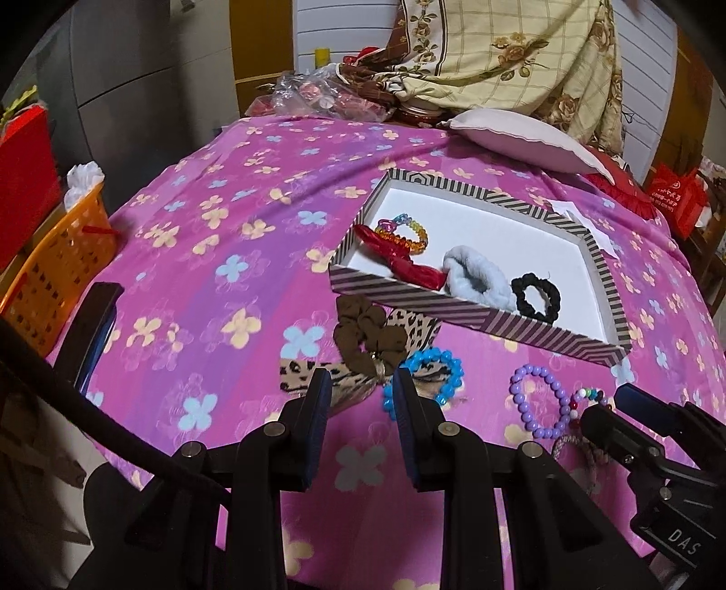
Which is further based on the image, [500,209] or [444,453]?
[500,209]

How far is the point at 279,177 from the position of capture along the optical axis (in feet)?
1.43

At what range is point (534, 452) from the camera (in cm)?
6.3

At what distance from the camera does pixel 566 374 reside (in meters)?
0.22

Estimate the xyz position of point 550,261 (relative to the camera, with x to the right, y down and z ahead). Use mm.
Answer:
(256, -59, 317)

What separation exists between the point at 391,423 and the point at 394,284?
0.371 ft

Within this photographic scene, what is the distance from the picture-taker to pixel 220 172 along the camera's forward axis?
468 millimetres

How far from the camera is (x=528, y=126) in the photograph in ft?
1.44

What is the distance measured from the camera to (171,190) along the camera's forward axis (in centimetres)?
43.3

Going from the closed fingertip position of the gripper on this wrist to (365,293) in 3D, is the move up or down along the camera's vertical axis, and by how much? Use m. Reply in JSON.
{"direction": "up", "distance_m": 0.046}

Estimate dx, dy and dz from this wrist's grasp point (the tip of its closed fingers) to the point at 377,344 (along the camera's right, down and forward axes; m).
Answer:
(0.011, -0.004, 0.083)

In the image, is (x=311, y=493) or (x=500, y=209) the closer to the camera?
(x=311, y=493)

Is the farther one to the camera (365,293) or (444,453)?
(365,293)

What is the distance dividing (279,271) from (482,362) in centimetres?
22.4

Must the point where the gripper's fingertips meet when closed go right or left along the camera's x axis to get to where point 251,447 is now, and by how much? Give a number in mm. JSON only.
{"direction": "left", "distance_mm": 32}

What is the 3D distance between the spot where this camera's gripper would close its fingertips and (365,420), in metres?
0.08

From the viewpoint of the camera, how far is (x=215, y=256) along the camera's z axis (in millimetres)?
302

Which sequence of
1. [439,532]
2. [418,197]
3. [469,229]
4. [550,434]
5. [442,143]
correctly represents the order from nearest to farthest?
1. [439,532]
2. [550,434]
3. [469,229]
4. [418,197]
5. [442,143]

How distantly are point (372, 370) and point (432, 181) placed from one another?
303 mm

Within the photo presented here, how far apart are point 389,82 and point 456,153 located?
1.506 ft

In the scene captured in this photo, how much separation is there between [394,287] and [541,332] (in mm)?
143

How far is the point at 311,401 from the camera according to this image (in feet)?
0.32

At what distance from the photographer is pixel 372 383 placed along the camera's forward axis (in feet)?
0.66

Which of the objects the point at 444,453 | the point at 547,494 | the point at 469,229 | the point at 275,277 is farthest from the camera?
the point at 469,229

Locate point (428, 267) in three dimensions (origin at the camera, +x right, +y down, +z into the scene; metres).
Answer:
(0.066, -0.039, 0.277)

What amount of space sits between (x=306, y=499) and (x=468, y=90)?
110.9cm

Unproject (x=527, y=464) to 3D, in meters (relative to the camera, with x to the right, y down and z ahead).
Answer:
(0.046, 0.045, 0.059)
